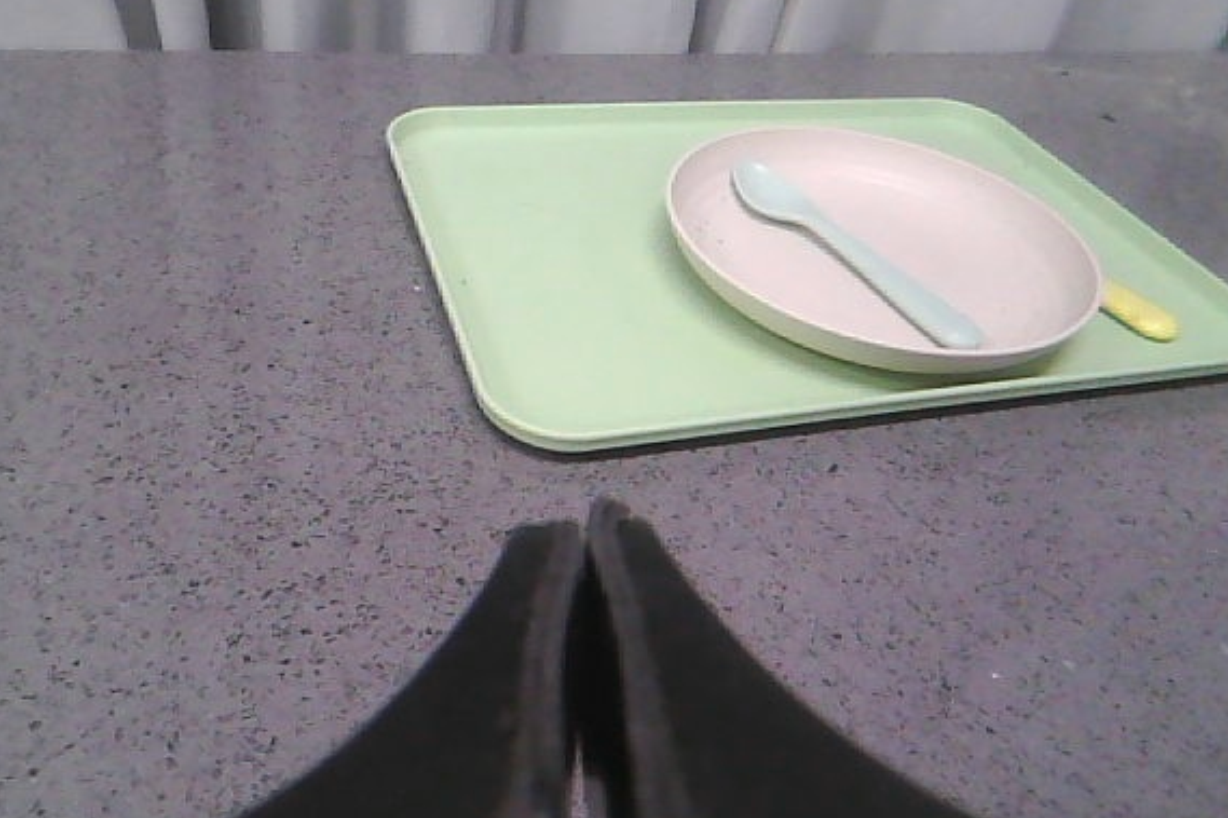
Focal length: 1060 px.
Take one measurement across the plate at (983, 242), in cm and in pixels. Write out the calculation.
Real size ≈ 19.1 cm
Opposite edges: (667, 204), (1099, 300)
Size in pixels = √((1099 − 667)² + (300 − 204)²) = 443 px
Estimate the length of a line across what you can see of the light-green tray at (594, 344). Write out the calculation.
Real size ≈ 37.5 cm
Opposite edges: (437, 280), (1199, 264)
Size in pixels = √((1199 − 437)² + (280 − 264)²) = 762 px
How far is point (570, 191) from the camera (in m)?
0.53
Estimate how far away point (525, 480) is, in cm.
36.7
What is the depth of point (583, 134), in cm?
58.1
